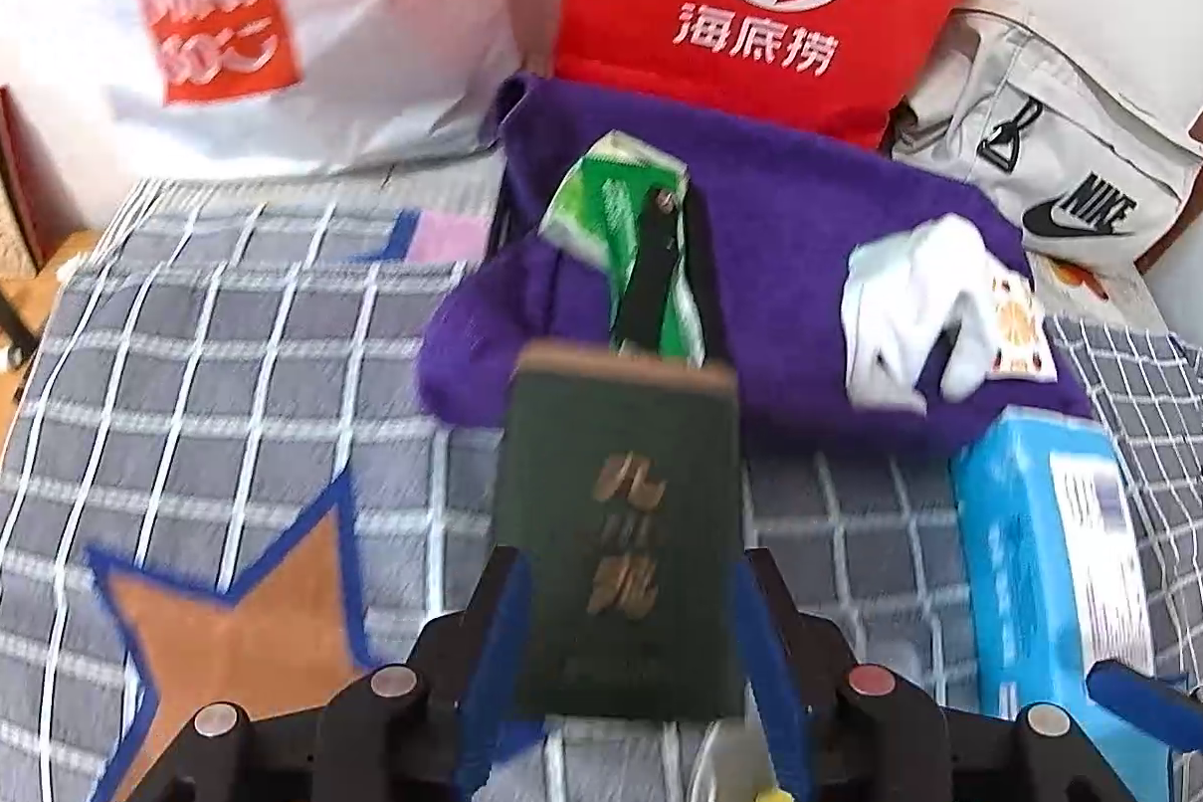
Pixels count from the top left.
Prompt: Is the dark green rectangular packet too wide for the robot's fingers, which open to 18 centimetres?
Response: no

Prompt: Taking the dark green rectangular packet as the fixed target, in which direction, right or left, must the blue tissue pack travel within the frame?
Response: left

